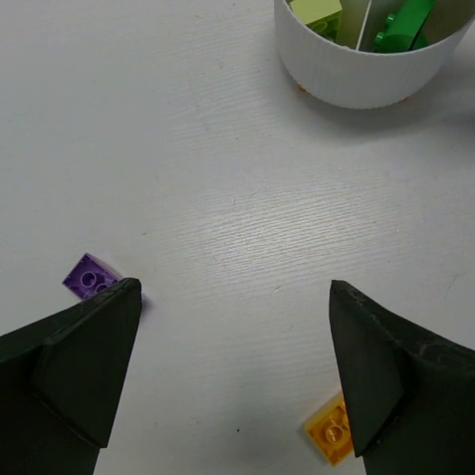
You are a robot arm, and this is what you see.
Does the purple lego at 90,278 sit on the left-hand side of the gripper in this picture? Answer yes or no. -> Yes.
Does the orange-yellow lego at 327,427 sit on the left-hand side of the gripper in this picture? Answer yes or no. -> No.
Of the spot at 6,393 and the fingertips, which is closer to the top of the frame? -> The fingertips.
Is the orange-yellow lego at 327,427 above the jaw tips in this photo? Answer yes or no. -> No.
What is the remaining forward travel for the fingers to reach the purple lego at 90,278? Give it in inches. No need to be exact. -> 4
